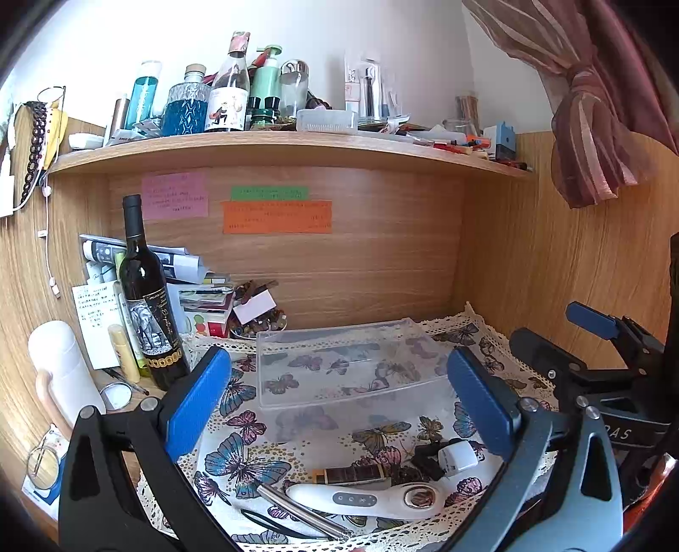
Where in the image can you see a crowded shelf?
[276, 149]

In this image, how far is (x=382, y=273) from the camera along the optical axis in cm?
56.1

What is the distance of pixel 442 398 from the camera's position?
0.340 meters

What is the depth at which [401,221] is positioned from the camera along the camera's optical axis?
53.6cm

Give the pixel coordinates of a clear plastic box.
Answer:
(340, 361)

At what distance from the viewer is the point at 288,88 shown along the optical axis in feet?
1.031

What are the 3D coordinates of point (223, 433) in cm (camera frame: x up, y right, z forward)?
(-19.8, -14.5, 25.7)

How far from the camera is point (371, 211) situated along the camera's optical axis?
1.688 feet

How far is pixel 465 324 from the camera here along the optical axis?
0.533 meters

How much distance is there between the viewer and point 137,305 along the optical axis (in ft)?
0.867

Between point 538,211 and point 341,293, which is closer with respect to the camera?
point 538,211

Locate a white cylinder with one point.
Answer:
[64,374]

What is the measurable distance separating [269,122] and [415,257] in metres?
0.415

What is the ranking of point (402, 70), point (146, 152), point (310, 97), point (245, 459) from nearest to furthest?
1. point (146, 152)
2. point (245, 459)
3. point (310, 97)
4. point (402, 70)

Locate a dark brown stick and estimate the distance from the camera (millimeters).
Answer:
(352,474), 216 millimeters

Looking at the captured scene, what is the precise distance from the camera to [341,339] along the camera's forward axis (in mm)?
487

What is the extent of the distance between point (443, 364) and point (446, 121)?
447mm

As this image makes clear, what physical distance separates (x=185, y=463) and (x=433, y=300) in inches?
23.68

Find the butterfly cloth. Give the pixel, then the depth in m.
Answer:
(238, 463), 0.220 m

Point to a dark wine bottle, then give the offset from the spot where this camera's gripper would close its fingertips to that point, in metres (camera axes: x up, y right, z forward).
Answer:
(147, 297), offset (0.004, -0.251, 0.140)

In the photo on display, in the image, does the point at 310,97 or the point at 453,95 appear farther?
the point at 453,95

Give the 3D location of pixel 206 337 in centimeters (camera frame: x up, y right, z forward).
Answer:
(-10.3, -21.9, 37.7)

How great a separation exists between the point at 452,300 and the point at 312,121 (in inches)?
21.50
